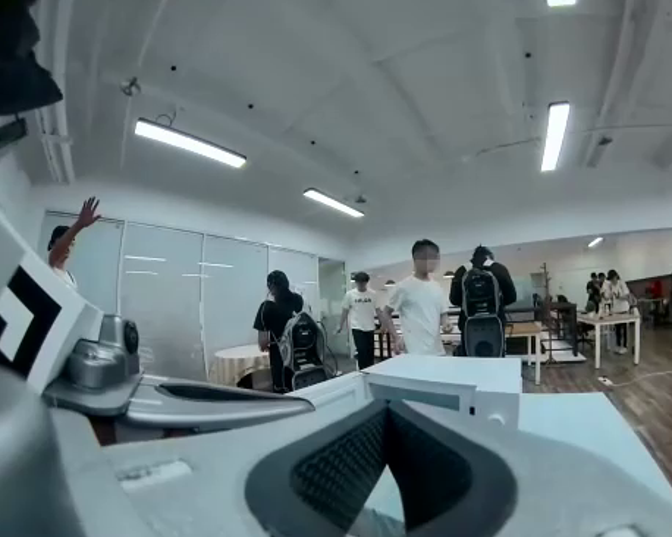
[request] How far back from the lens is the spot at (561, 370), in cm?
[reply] Close to 197.4 centimetres.
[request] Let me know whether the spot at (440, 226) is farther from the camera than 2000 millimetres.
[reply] yes
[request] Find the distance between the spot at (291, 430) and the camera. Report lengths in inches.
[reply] It's about 2.8 inches away.
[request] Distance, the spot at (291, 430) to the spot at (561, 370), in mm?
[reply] Around 4041 millimetres.
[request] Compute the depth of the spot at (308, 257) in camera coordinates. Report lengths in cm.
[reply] Roughly 456.8 centimetres.
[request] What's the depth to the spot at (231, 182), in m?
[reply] Close to 3.603 metres.
